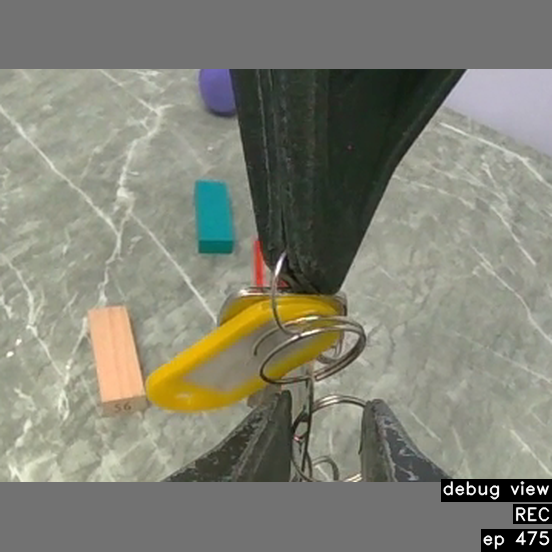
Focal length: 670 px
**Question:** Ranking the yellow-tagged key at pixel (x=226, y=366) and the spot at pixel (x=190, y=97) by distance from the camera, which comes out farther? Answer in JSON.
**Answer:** {"value": "spot at pixel (x=190, y=97)"}

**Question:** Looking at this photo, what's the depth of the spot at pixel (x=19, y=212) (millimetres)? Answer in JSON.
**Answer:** {"value_mm": 521}

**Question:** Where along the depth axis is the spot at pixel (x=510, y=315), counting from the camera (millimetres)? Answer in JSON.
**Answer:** {"value_mm": 496}

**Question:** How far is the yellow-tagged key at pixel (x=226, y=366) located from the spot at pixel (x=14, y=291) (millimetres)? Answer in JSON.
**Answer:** {"value_mm": 364}

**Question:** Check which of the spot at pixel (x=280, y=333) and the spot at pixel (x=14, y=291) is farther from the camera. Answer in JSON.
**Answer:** {"value": "spot at pixel (x=14, y=291)"}

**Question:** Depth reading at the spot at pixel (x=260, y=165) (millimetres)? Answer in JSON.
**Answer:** {"value_mm": 115}

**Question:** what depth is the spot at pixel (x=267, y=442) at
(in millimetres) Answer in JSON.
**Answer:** {"value_mm": 112}

